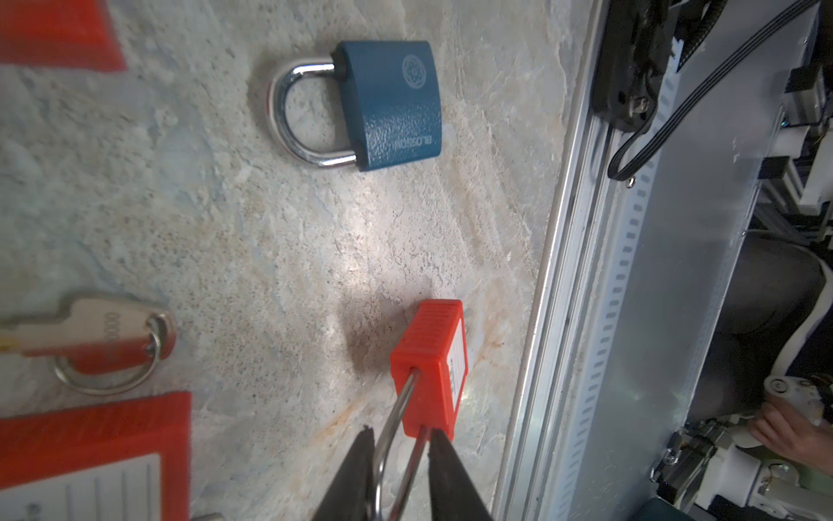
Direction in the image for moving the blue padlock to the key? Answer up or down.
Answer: down
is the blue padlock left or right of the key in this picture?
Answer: right
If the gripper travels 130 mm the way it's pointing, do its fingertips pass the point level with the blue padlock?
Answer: yes
